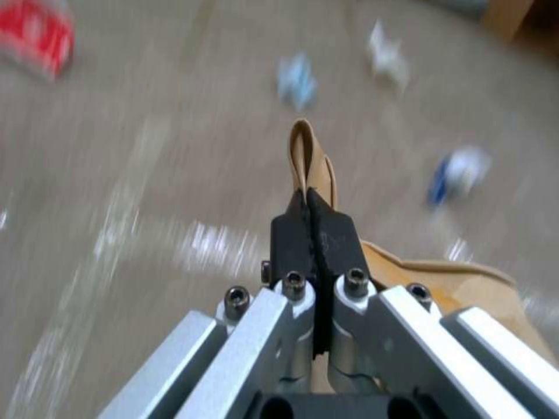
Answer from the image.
The range from the camera to the spot at pixel (x=325, y=100) is 20.2 inches.
The range from the camera to the spot at pixel (x=128, y=287) is 10.3 inches.
The range from the camera to the spot at pixel (x=342, y=114) is 19.6 inches.
The range from the camera to the spot at pixel (x=61, y=364) is 8.6 inches.
The range from the camera to the spot at pixel (x=35, y=251) is 10.3 inches.
The range from the camera to the spot at pixel (x=120, y=59) is 17.5 inches.
The distance between the lens and the spot at pixel (x=280, y=125) is 17.5 inches.
